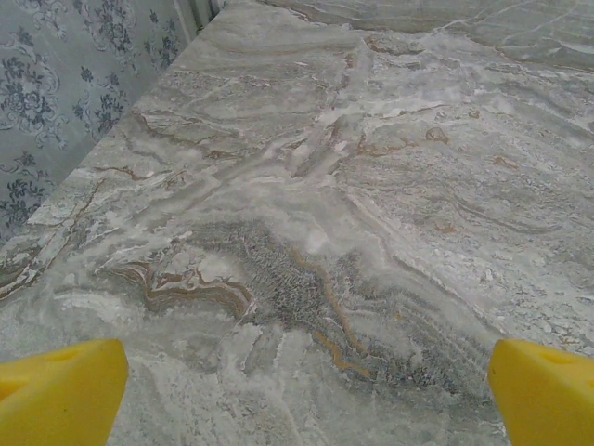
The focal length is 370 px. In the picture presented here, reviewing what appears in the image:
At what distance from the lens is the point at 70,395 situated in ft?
0.241

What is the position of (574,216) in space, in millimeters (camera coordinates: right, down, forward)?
(137, -4, 181)

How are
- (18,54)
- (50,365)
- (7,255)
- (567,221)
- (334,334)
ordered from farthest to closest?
1. (18,54)
2. (7,255)
3. (567,221)
4. (334,334)
5. (50,365)

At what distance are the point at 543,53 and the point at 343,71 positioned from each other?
0.152 meters

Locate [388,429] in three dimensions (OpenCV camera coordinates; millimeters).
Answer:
(32, 76, 133)

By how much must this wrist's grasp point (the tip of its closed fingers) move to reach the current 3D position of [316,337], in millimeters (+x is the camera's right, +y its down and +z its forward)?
(5, 14, 65)

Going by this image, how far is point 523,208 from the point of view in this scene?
7.39 inches

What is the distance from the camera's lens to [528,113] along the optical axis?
0.767ft

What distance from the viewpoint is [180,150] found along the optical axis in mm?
249

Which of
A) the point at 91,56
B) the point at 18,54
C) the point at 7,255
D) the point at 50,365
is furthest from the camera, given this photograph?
the point at 91,56

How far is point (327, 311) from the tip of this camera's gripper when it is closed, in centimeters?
7.3

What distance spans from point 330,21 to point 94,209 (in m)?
0.274

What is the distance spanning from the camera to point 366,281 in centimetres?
17.2

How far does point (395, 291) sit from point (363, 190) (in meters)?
0.065

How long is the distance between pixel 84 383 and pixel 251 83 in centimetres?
26.3

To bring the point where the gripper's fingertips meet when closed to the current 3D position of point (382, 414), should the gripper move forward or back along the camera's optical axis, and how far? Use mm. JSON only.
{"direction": "forward", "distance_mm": 43}

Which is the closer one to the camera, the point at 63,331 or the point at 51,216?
the point at 63,331

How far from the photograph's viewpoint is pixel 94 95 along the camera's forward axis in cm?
32.6

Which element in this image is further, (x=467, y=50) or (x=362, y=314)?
(x=467, y=50)

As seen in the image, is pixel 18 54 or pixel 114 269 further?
pixel 18 54

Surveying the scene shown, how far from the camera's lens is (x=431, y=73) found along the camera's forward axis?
27.5cm

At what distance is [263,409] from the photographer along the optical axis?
0.142 metres

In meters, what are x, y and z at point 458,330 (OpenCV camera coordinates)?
(0.066, 0.045, 0.153)

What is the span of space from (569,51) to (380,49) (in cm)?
14.1

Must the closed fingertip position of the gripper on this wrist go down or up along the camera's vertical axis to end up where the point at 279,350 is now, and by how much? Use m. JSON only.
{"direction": "down", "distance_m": 0.019}

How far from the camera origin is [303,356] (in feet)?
0.502

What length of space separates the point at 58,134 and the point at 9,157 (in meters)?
0.045
